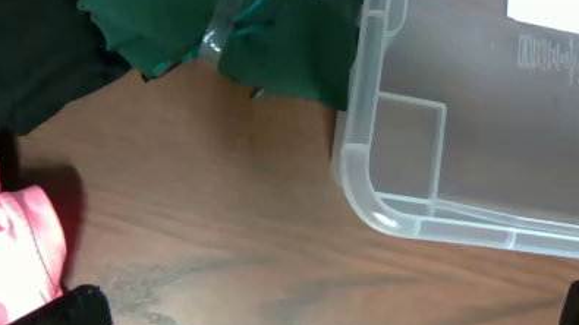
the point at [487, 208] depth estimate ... 0.331 metres
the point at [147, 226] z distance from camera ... 0.307 metres
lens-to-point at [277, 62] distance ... 0.270 metres
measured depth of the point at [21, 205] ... 0.260 metres
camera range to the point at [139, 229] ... 0.306 metres
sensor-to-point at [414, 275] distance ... 0.323 metres
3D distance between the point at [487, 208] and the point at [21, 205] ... 0.290 metres
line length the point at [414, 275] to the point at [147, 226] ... 0.178 metres
